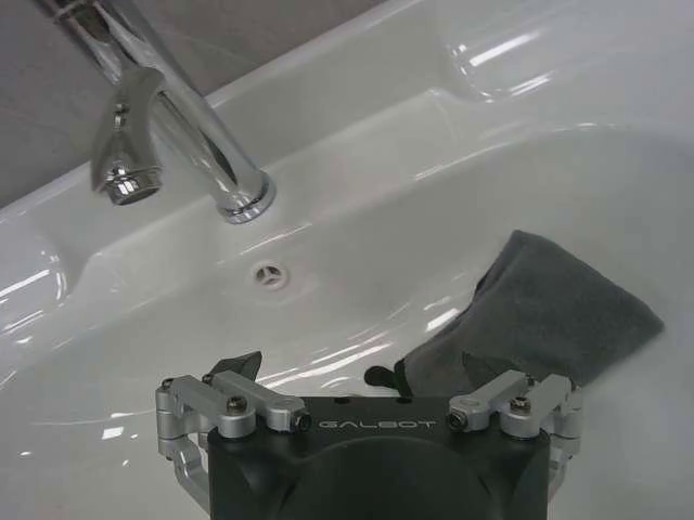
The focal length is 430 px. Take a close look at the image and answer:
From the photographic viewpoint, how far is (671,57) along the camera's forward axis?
0.873ft

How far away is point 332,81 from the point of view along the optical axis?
33.8 cm

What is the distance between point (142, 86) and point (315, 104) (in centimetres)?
14.4

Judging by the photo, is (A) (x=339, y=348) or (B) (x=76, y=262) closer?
(A) (x=339, y=348)

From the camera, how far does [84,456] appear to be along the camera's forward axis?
13.82 inches

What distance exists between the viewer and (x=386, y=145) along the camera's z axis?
340 mm

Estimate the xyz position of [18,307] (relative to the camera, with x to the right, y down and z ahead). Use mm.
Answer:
(-298, 41, 389)

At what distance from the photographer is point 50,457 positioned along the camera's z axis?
351 millimetres

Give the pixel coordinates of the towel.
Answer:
(543, 315)

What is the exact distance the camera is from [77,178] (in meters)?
0.375

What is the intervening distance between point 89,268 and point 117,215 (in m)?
0.063

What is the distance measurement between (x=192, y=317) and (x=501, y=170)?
10.23 inches

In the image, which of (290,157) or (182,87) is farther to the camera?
(290,157)

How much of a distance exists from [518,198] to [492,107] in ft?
0.256

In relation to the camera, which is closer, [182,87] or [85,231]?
[182,87]

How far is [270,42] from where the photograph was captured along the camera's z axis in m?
0.332

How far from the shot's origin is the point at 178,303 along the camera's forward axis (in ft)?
1.108

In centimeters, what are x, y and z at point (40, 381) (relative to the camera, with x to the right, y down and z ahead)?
(-25.3, 10.1, 35.4)
